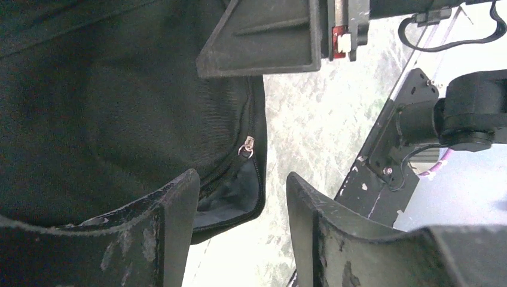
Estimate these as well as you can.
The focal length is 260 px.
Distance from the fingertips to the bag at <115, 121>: 0.144m.
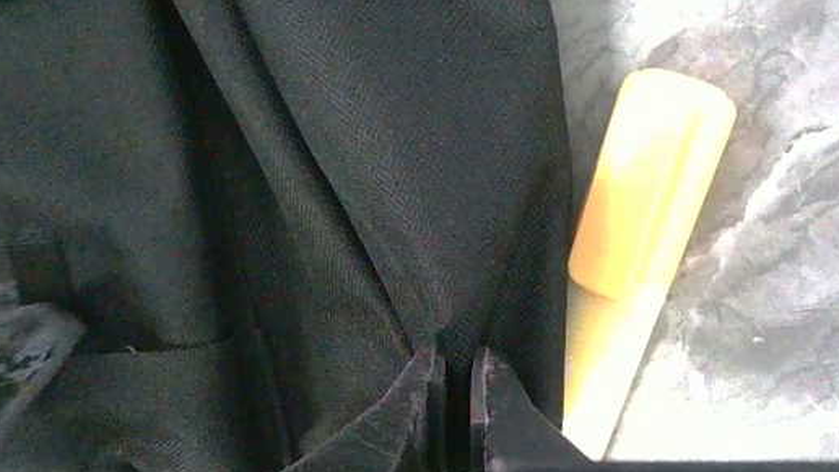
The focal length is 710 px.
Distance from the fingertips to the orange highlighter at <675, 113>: 0.067m.
